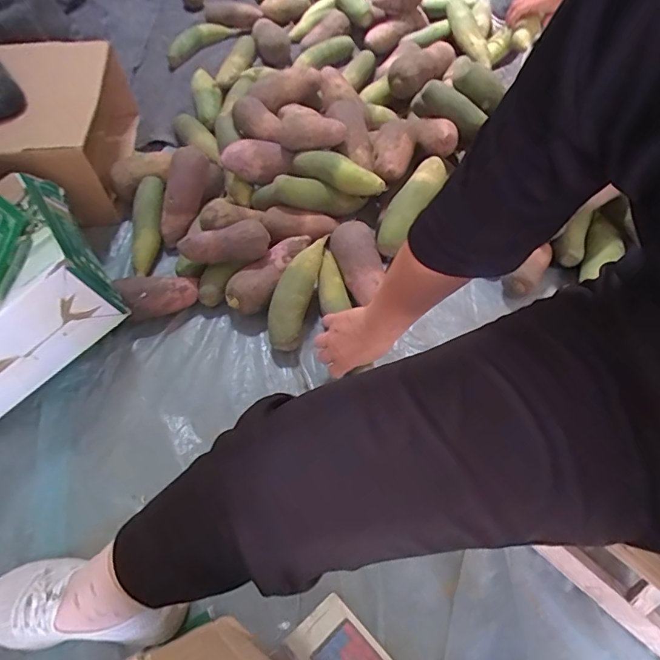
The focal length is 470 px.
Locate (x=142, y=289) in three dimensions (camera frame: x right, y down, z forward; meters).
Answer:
(-0.304, -0.065, 0.754)

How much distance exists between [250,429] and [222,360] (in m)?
0.471

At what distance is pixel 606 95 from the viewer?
21.6cm

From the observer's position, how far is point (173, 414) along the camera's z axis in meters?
0.692

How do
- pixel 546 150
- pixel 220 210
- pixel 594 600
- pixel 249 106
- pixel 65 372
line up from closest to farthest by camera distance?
pixel 546 150, pixel 594 600, pixel 65 372, pixel 220 210, pixel 249 106

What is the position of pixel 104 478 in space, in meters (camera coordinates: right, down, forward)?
(-0.310, 0.205, 0.641)

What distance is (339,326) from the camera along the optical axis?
632 millimetres

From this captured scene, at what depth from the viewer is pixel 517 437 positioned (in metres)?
0.304

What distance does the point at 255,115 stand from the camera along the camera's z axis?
2.957 ft

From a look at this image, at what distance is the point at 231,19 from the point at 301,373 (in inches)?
44.94

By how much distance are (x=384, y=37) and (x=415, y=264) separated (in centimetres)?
98.0

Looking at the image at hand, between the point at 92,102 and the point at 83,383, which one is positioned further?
the point at 92,102

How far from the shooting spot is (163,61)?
1.328 m

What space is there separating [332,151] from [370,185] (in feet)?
0.379

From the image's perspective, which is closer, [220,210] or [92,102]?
[220,210]

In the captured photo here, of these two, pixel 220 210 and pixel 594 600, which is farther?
pixel 220 210

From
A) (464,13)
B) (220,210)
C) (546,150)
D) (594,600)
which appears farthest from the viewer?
(464,13)

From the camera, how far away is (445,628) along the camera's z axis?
1.763 feet

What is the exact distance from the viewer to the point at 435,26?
1246 mm

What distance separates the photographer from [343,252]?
2.552 ft

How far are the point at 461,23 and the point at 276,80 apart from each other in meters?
0.498

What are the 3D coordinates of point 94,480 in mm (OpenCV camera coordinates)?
(-323, 206, 640)

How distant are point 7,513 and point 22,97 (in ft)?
2.410
